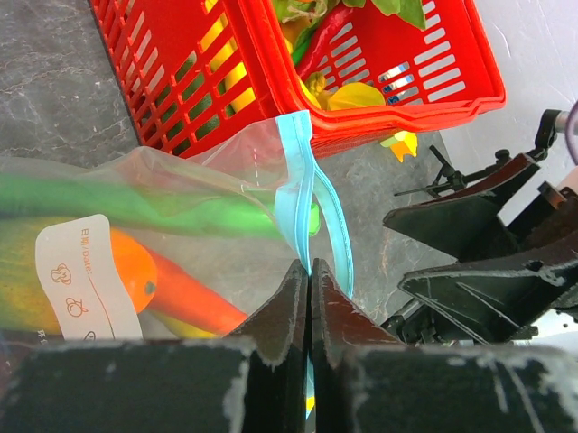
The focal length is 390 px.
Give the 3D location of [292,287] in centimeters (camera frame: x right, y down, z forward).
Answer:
(0.1, 2.0, 11.1)

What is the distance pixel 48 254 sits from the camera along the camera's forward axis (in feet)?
0.776

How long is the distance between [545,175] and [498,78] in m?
0.428

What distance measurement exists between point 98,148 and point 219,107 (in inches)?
6.77

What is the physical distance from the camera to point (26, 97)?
13.45 inches

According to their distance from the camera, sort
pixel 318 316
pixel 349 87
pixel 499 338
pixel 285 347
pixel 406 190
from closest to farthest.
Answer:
pixel 285 347 → pixel 318 316 → pixel 499 338 → pixel 349 87 → pixel 406 190

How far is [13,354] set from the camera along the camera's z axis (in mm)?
278

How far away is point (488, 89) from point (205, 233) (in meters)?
0.329

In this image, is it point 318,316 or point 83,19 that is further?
point 83,19

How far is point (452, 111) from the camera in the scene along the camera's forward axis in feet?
0.980

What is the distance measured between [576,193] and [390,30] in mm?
287

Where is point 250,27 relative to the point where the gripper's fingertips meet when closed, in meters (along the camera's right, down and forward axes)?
(-0.027, -0.112, 0.045)

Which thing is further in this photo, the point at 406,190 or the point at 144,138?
the point at 406,190

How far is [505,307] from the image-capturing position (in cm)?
24.4

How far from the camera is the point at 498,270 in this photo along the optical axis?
0.229 meters

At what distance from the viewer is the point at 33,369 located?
34 mm

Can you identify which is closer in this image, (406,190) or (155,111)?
(155,111)

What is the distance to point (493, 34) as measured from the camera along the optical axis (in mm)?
716

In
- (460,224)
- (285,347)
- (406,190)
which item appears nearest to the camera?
(285,347)

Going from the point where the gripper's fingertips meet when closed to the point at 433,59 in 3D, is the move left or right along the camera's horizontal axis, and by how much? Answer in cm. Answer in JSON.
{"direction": "right", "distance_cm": 15.3}

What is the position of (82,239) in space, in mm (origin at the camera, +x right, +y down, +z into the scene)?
(-121, 14, 238)

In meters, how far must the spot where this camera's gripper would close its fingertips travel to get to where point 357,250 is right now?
0.413

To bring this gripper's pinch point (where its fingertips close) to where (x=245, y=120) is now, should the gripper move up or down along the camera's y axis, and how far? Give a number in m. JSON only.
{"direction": "up", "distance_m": 0.075}

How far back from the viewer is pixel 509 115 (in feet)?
2.403

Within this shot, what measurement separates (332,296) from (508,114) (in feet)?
2.585

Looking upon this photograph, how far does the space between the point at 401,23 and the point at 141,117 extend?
302 mm

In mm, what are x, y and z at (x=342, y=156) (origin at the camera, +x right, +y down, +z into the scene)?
(81, -90, 579)
